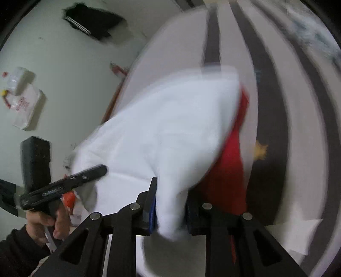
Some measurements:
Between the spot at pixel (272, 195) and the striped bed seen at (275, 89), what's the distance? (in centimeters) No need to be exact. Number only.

18

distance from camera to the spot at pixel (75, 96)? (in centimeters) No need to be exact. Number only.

112

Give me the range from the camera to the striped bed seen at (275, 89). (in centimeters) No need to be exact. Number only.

16

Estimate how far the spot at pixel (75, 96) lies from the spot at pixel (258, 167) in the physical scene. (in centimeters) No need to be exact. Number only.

166

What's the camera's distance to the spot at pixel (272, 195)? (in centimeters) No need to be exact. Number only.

12

